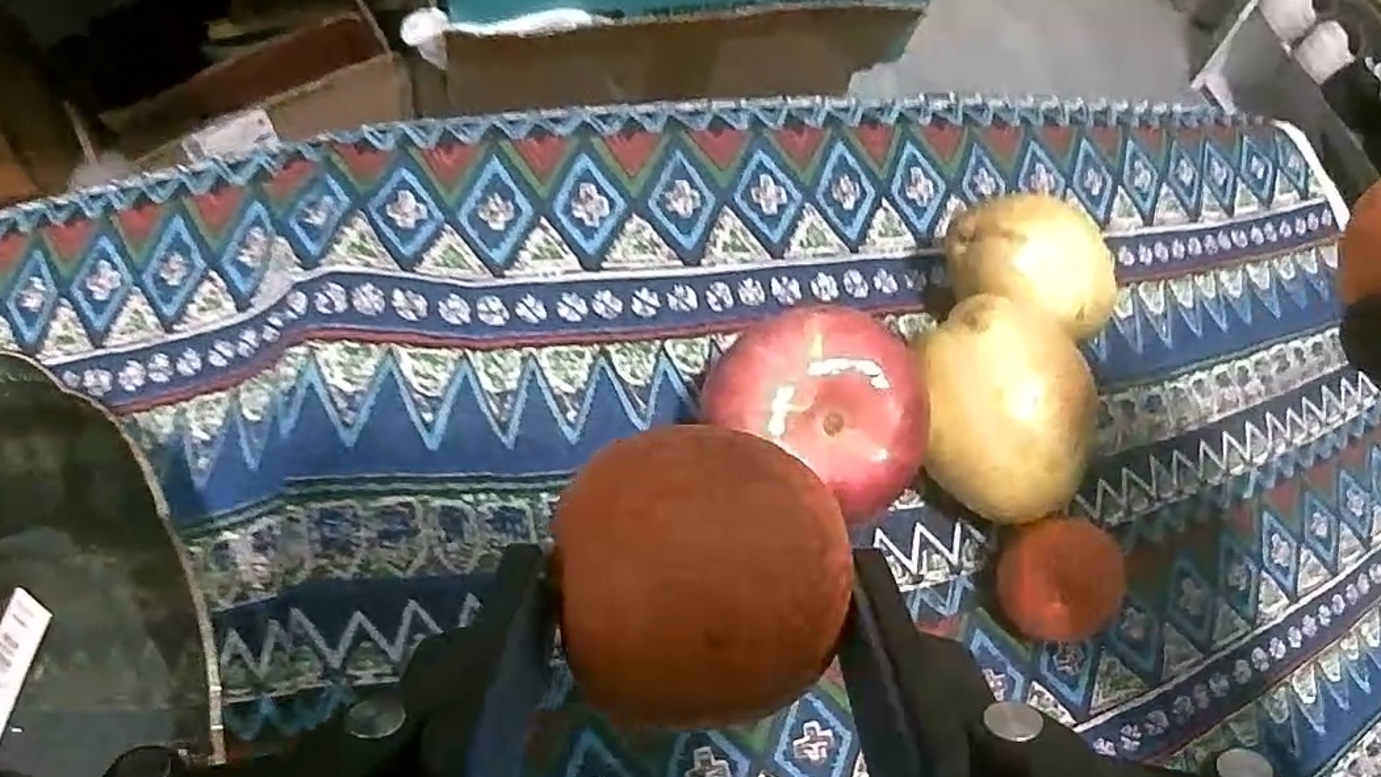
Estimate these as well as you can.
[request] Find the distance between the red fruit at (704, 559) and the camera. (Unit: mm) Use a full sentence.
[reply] From where the picture was taken, the red fruit at (704, 559) is about 99 millimetres away.
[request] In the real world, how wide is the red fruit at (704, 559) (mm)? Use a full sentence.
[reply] The real-world width of the red fruit at (704, 559) is close to 39 millimetres.
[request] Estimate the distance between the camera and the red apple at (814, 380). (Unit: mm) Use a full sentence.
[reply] As far as I can tell, the red apple at (814, 380) is 229 millimetres from the camera.
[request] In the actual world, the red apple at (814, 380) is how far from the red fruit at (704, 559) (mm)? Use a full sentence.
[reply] Between the red apple at (814, 380) and the red fruit at (704, 559), the distance is 135 millimetres.
